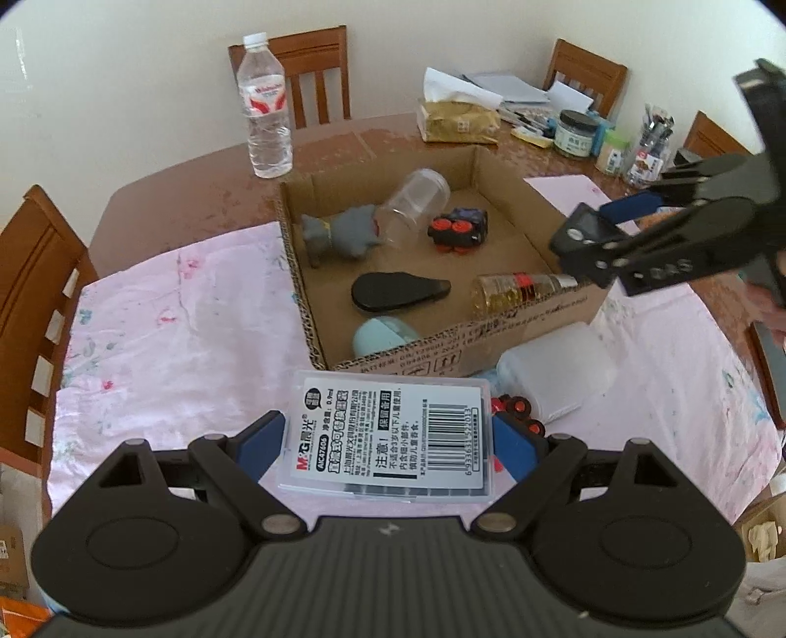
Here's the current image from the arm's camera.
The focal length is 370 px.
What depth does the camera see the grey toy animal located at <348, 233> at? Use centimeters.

Looks like 32.6 cm.

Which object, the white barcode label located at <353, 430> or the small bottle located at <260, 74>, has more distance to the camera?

The small bottle is farther.

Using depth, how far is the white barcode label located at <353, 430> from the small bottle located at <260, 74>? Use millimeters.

It comes to 461 mm.

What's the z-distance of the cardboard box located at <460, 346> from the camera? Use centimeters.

24.4 cm.

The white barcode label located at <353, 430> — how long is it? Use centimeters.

Approximately 7.8 cm.

